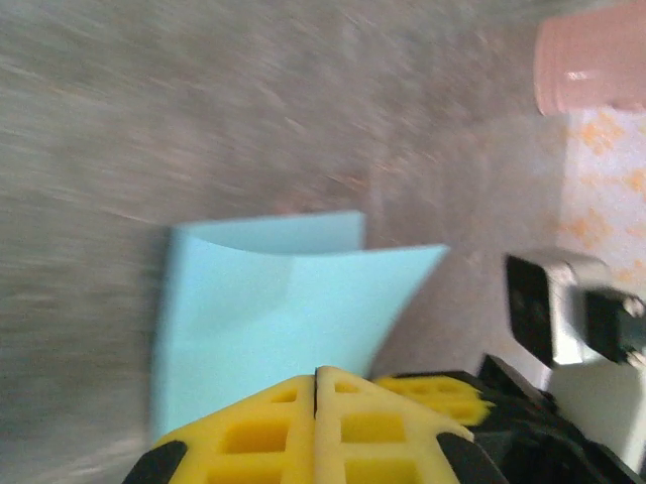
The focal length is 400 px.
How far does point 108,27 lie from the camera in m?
0.09

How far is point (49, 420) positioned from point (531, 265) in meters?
0.16

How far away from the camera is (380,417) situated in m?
0.07

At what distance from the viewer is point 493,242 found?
0.33m

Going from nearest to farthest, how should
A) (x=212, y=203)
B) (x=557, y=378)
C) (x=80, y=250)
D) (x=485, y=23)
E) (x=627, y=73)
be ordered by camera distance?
(x=80, y=250)
(x=212, y=203)
(x=557, y=378)
(x=485, y=23)
(x=627, y=73)

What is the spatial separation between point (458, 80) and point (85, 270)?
0.23 meters

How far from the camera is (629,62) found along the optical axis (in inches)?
13.11

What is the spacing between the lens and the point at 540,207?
45.7 centimetres

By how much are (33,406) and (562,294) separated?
165mm

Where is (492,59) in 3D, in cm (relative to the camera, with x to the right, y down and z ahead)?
(12.3, -13.0, 27.9)

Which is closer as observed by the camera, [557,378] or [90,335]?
[90,335]

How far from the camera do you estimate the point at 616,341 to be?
0.13 metres

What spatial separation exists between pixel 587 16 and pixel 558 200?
0.25 m

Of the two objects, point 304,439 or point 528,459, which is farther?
point 528,459

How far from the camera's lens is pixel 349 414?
7.0cm

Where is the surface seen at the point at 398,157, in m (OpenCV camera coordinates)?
(0.038, -0.041, 0.190)

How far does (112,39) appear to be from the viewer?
0.287ft
